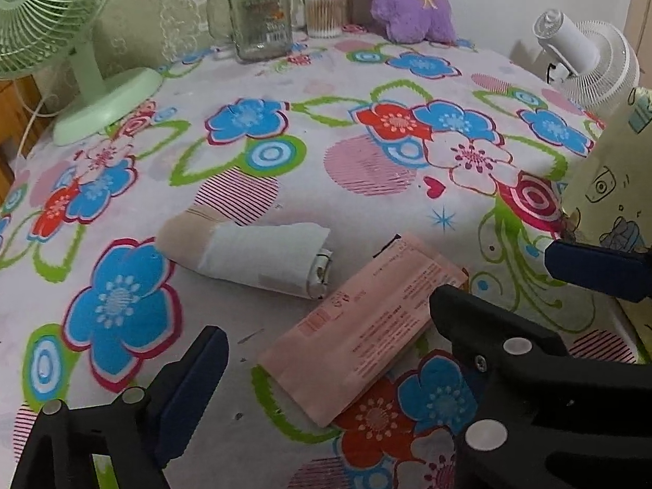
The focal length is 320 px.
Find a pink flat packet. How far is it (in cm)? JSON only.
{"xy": [364, 337], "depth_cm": 12.2}
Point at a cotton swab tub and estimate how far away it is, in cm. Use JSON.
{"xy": [323, 14], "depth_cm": 38.3}
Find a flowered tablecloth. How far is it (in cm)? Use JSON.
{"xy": [286, 171], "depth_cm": 20.1}
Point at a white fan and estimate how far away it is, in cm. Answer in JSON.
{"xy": [588, 56], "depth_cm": 46.4}
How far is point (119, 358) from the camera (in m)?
0.121
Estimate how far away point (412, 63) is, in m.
0.330
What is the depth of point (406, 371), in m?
0.121
